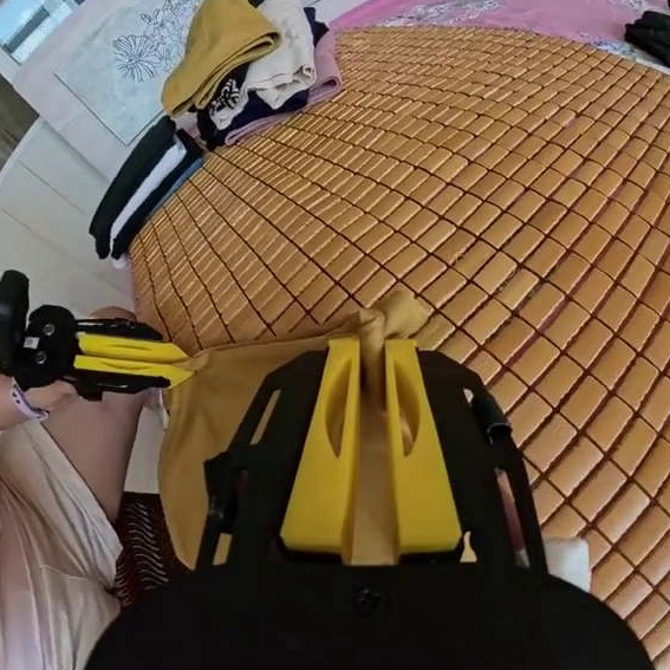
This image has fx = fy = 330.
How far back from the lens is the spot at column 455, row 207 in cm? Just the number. 28.6
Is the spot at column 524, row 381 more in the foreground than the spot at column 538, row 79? yes
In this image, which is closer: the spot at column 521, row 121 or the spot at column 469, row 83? spot at column 521, row 121
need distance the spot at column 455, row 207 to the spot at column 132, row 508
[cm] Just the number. 61.1
